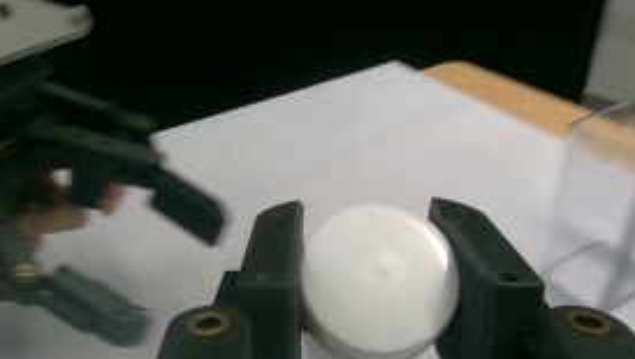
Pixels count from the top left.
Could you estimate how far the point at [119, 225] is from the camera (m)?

0.387

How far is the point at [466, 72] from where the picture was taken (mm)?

628

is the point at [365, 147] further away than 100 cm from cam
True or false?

false

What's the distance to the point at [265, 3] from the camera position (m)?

0.870

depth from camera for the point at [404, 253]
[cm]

8.3

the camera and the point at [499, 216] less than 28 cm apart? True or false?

false

